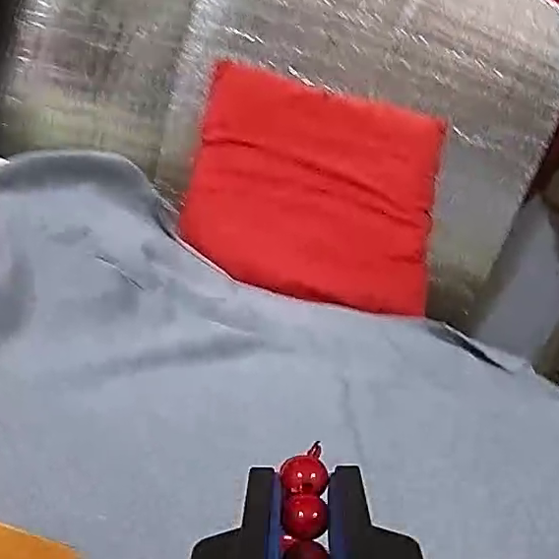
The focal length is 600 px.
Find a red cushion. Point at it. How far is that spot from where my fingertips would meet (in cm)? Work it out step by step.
Where the fingertips would meet: pixel (293, 485), depth ~ 13.1 cm
Red cushion: pixel (308, 197), depth ~ 88.6 cm
Ahead = object depth - fingertip depth = 88.6 - 13.1 = 75.5 cm
Right of the fingertips ~ 2.2 cm
Down from the fingertips ~ -23.0 cm
Total distance = sqrt(ahead**2 + right**2 + down**2) = sqrt(75.5**2 + 2.2**2 + (-23.0)**2) = 79.0 cm
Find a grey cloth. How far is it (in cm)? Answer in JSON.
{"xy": [95, 393], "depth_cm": 44.9}
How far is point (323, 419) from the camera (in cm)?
52.4
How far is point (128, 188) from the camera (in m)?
0.68
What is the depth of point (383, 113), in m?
0.97
